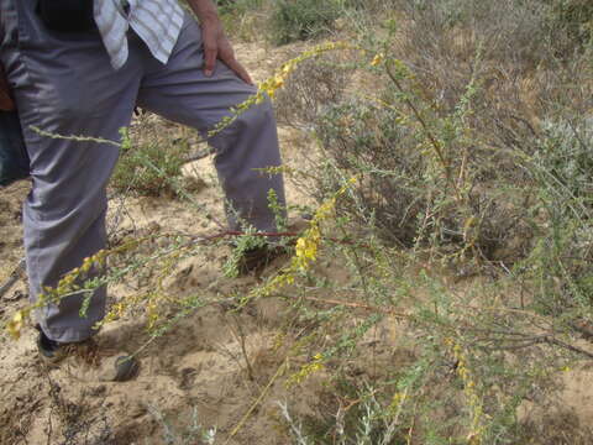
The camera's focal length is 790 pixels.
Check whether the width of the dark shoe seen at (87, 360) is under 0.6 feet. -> Yes
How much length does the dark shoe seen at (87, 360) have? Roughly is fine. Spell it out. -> One foot
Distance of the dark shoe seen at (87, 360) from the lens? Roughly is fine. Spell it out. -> Seven feet
